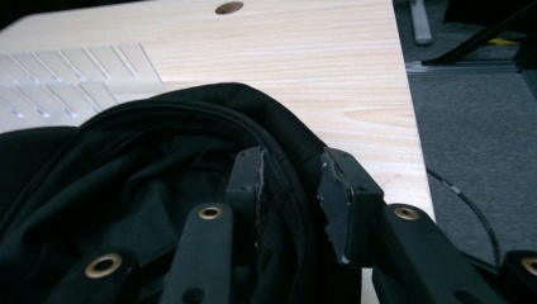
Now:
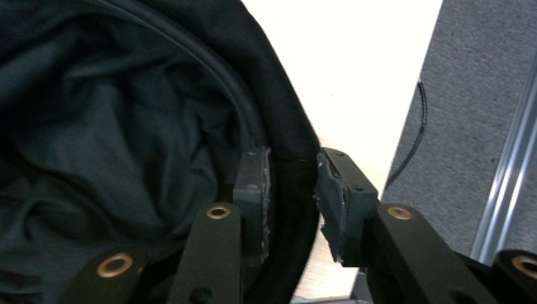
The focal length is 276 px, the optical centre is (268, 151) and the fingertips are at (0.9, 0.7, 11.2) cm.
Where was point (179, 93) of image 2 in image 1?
[213, 180]
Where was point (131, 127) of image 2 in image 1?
[173, 209]
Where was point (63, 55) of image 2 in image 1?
[129, 163]
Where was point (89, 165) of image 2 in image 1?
[136, 240]
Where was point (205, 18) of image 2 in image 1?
[226, 96]
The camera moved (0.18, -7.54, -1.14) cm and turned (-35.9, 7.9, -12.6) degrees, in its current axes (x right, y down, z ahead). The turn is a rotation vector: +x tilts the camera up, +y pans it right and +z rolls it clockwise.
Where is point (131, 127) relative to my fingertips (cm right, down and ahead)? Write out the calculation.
Match in image 1: (173, 209)
Lens distortion: small
Corrected for the turn = (173, 209) rotated by (35.9, -7.9, 12.6) degrees = (124, -6)
Disparity in y = -6 - 127 = -133 px
Pixels from centre = -6 - 151 = -157 px
Depth = (focal length * move down - pixels from centre * move ahead) / disparity = (276 * (-7.54) - (-157) * (-1.14)) / (-133) = (-2081.04 - 178.98) / (-133) = -2260.02 / (-133) = 17.0 cm
Right of the camera = (x - centre x) * depth / focal length = (131 - 268) * 17.0 / 276 = -8.4 cm
Down from the camera = (y - centre y) * depth / focal length = (127 - 151) * 17.0 / 276 = -1.5 cm
Offset = (right, down, depth) - fingertips = (-8.4, -1.5, 17.0) - (0.9, 0.7, 11.2) = (-9.3, -2.2, 5.8) cm
Is that point where the fingertips would close? no
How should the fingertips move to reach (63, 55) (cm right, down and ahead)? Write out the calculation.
Match in image 1: (129, 163)
Lens distortion: small
Corrected for the turn = (129, 163) rotated by (35.9, -7.9, 12.6) degrees = (56, -92)
Disparity in y = -92 - 55 = -147 px
Pixels from centre = -92 - 151 = -243 px
Depth = (focal length * move down - pixels from centre * move ahead) / disparity = (276 * (-7.54) - (-243) * (-1.14)) / (-147) = (-2081.04 - 277.02) / (-147) = -2358.06 / (-147) = 16.0 cm
Right of the camera = (x - centre x) * depth / focal length = (63 - 268) * 16.0 / 276 = -11.9 cm
Down from the camera = (y - centre y) * depth / focal length = (55 - 151) * 16.0 / 276 = -5.6 cm
Offset = (right, down, depth) - fingertips = (-11.9, -5.6, 16.0) - (0.9, 0.7, 11.2) = (-12.8, -6.3, 4.8) cm
Is that point where the fingertips would close? no
